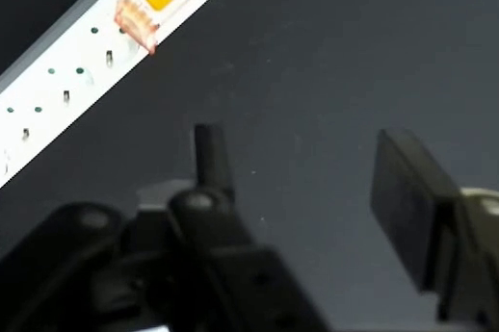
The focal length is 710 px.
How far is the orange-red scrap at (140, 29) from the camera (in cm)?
44.8
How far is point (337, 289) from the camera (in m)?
0.639
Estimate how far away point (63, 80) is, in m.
0.481
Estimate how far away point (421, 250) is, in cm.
14.0
